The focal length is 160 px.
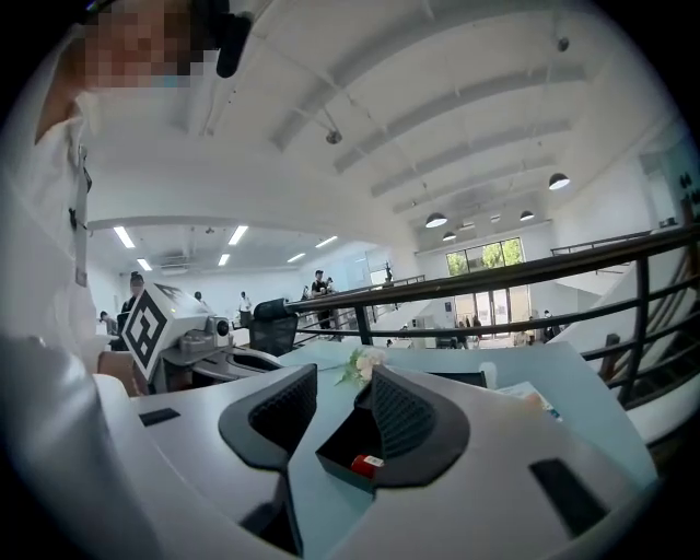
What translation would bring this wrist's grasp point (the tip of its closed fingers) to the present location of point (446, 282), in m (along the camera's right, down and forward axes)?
(0.405, -0.059, 0.500)

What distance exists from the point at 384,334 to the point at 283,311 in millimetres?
822

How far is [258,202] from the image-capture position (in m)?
2.017

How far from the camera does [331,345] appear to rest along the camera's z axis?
89.1 cm

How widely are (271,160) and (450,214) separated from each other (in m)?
5.591

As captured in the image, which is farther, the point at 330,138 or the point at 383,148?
the point at 383,148

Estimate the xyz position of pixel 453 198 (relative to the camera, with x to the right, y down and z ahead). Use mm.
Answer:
(3305, -2693, 4320)

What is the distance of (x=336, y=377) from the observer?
1.742 ft

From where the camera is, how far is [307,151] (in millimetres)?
2499

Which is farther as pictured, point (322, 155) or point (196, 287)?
point (196, 287)

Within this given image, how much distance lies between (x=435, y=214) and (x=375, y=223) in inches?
65.37

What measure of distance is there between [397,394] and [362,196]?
479.0cm

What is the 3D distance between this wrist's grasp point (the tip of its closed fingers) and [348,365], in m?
0.493

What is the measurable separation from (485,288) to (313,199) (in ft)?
10.056

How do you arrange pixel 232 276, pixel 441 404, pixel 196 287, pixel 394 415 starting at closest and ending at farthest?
1. pixel 441 404
2. pixel 394 415
3. pixel 196 287
4. pixel 232 276

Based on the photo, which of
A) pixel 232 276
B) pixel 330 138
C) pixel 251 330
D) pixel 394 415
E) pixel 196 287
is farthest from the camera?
pixel 232 276

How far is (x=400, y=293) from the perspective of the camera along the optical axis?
736 millimetres

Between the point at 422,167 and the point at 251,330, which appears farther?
the point at 422,167

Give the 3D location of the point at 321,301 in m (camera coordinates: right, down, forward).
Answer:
(-0.181, 0.115, 1.102)

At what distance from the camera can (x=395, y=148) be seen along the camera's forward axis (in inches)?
108.76

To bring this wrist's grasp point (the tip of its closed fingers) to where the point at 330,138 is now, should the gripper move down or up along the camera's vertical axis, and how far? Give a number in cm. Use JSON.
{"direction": "up", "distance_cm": 180.2}

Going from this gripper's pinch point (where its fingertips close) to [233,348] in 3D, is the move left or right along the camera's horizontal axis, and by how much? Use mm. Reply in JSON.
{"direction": "left", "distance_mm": 130}

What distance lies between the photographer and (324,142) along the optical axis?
7.893 feet

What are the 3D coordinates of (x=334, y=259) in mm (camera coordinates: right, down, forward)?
(-497, -888, 5909)

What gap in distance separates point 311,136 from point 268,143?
0.733m

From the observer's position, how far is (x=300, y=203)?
102.51 inches

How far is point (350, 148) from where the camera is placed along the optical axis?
2681mm
